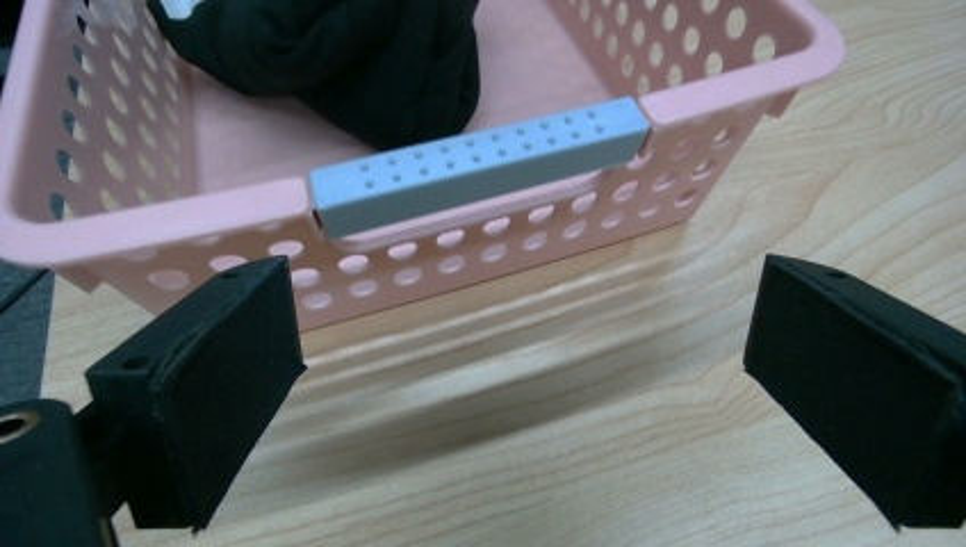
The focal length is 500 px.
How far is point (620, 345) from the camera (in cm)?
17.6
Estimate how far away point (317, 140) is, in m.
0.224
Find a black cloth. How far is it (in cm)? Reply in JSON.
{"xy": [374, 60], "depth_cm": 18.2}
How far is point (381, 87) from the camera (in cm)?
18.6
